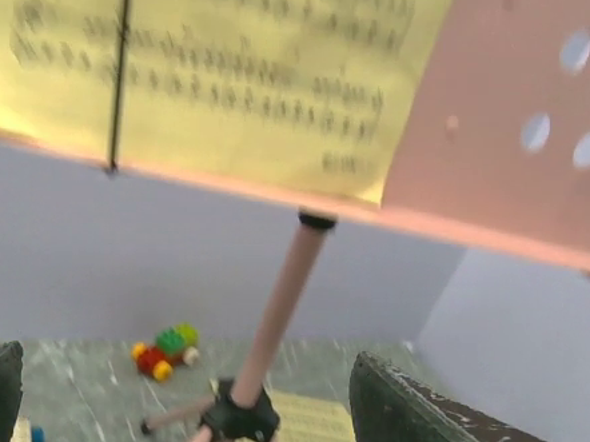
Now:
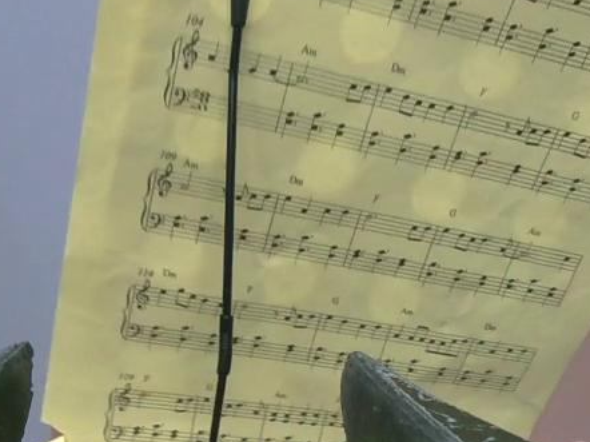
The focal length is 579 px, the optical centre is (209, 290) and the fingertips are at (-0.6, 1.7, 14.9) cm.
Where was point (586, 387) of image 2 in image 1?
[456, 54]
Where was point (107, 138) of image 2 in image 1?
out of view
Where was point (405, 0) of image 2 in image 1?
out of view
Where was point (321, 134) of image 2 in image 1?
out of view
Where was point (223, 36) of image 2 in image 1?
out of view
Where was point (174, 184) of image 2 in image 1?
out of view
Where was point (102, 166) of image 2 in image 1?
out of view
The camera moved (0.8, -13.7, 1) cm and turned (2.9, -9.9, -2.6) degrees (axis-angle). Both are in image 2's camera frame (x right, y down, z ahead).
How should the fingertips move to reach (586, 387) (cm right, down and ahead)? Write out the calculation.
Match in image 1: (456, 54)
Lens distortion: small
Without the rotation = (456, 54) rotated by (-2.9, 9.9, 2.6) degrees = (590, 81)
Parallax in y = 81 - 387 = -306 px
Pixels from centre = 81 - 290 = -209 px
Depth = (focal length · move down - pixels from centre · move ahead) / parallax = (579 · (-13.7) - (-209) · 1) / (-306) = (-7932.3 - (-209)) / (-306) = -7723.3 / (-306) = 25.2 cm
Right of the camera ≈ 16.7 cm
Down from the camera ≈ 4.3 cm
Offset = (right, down, depth) - fingertips = (16.7, 4.3, 25.2) - (-0.6, 1.7, 14.9) = (17.3, 2.6, 10.3) cm
Between the fingers? no
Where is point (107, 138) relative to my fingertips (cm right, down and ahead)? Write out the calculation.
Match in image 1: out of view, so can't triangulate
Depth ≈ 18.5 cm
Right of the camera = (x - centre x) · depth / focal length = (107 - 209) · 18.5 / 579 = -3.3 cm
Down from the camera = (y - centre y) · depth / focal length = (138 - 290) · 18.5 / 579 = -4.9 cm
Offset = (right, down, depth) - fingertips = (-3.3, -4.9, 18.5) - (-0.6, 1.7, 14.9) = (-2.7, -6.6, 3.6) cm
Between the fingers? no
